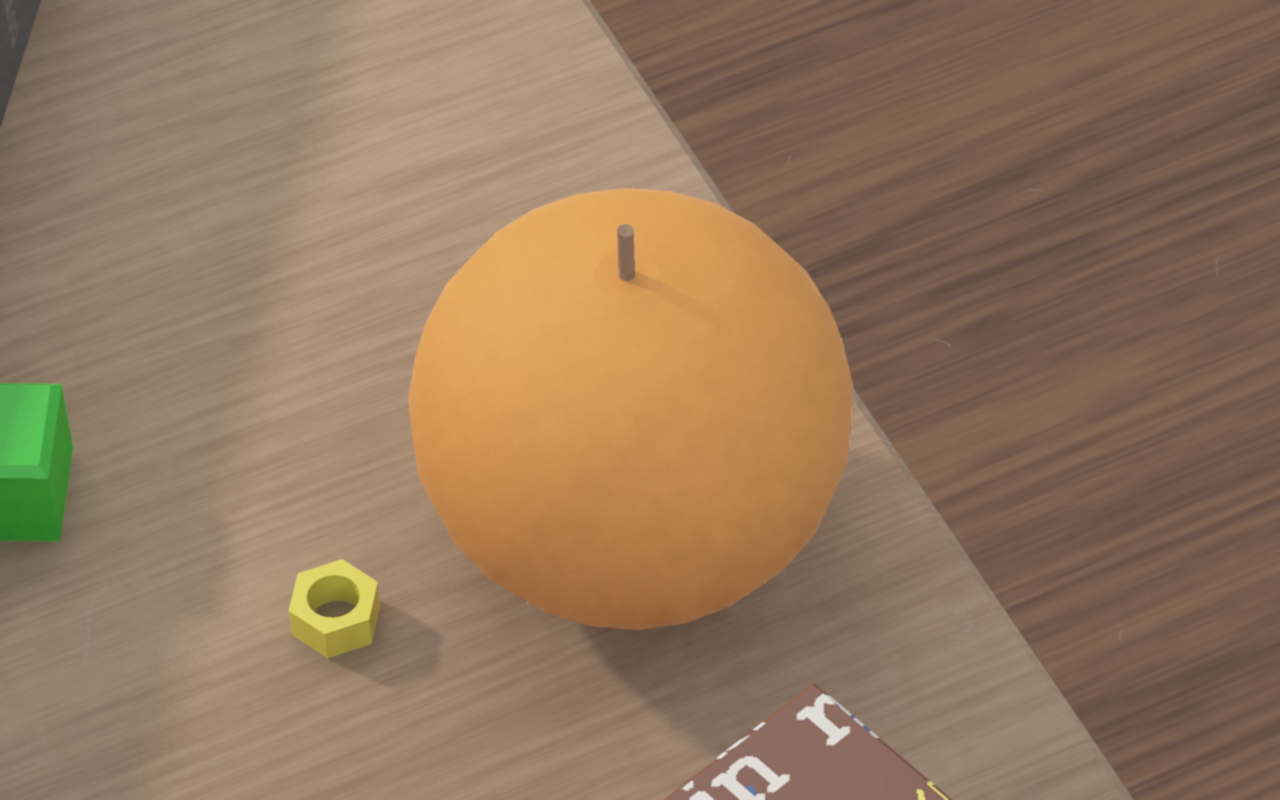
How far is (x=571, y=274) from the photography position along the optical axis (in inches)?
27.36

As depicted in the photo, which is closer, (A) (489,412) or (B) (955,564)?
(A) (489,412)

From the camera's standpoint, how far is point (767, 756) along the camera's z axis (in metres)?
0.630

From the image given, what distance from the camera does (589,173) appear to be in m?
0.792

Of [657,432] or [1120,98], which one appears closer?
[657,432]

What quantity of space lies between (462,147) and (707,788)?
19.9 cm

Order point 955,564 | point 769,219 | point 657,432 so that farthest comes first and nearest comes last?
point 769,219
point 955,564
point 657,432

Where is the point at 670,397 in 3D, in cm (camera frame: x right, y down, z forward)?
(0.5, 0.0, 68.5)

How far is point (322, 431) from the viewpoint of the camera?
758 millimetres

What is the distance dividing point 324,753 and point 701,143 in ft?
3.309

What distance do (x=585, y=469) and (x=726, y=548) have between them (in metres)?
0.026

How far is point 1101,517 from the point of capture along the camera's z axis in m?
1.598

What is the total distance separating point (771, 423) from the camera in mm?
691

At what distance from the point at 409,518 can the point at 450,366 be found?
0.054m

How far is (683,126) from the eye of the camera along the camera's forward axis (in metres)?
1.717

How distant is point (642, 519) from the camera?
68.8 centimetres

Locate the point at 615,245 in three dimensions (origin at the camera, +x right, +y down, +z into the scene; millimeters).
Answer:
(-4, -23, 698)
